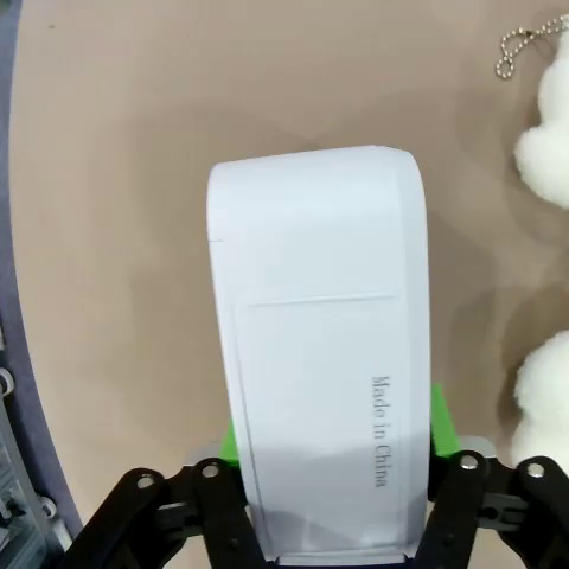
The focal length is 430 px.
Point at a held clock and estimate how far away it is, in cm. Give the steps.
Pixel: (317, 320)
Edges: (224, 368), (429, 349)
Span in pixels = sqrt((429 - 224)^2 + (368 - 349)^2) = 206 px
Real span: about 4.7 cm
Distance from the camera = focal length * real span / span in pixels = 430 * 4.7 / 206 = 9.8 cm
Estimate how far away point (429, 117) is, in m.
0.149
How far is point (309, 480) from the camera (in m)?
0.100
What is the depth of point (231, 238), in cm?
8.9
